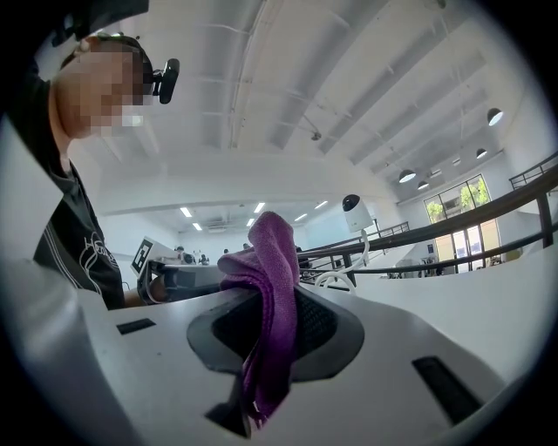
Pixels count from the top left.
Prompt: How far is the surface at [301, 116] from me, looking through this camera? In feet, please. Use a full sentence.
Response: The surface at [301, 116] lies at roughly 7.7 feet from the camera.

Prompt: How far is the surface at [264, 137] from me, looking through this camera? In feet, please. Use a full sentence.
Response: The surface at [264, 137] lies at roughly 9.4 feet from the camera.

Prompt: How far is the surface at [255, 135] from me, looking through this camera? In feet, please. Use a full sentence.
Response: The surface at [255, 135] lies at roughly 9.0 feet from the camera.

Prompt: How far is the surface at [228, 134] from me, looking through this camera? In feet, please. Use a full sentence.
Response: The surface at [228, 134] lies at roughly 7.8 feet from the camera.

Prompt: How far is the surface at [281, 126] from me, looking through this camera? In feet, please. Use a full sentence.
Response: The surface at [281, 126] lies at roughly 8.8 feet from the camera.

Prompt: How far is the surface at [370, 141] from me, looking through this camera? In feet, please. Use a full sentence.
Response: The surface at [370, 141] lies at roughly 11.5 feet from the camera.

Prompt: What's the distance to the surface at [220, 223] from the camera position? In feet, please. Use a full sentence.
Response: The surface at [220, 223] appears at a camera distance of 20.3 feet.

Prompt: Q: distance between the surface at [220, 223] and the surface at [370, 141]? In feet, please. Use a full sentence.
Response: The 3D distance between the surface at [220, 223] and the surface at [370, 141] comes to 23.5 feet.

